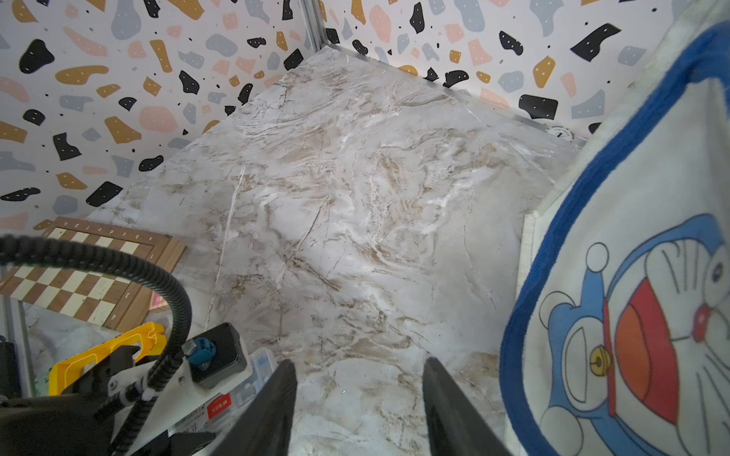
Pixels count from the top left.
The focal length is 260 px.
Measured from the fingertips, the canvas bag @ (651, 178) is 6.9 in away.
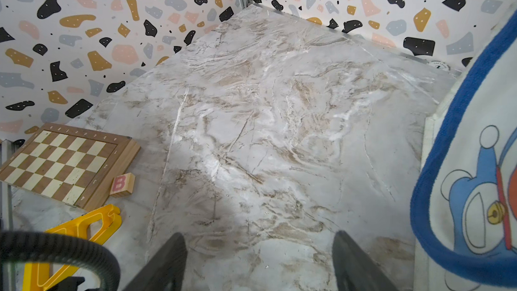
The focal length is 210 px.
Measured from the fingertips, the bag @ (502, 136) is 9.2 in away.
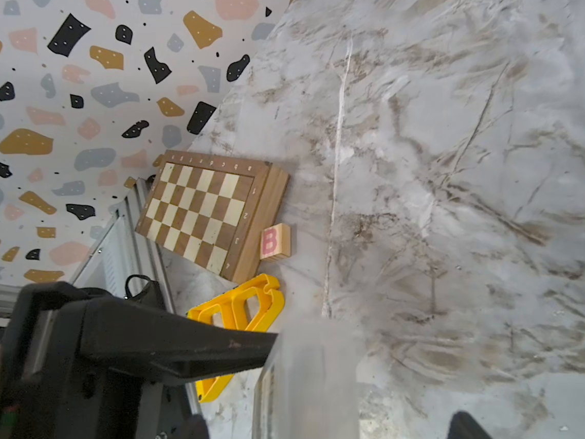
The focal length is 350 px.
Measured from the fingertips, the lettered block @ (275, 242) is 10.1 in away.
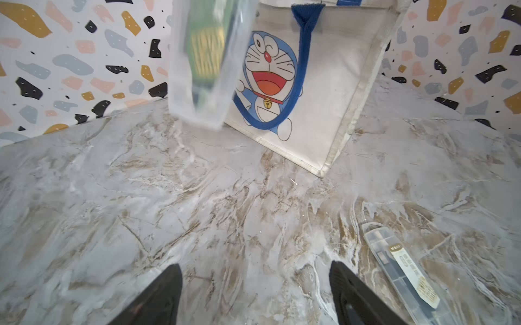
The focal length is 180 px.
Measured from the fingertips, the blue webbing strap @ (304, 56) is 9.0 in away.
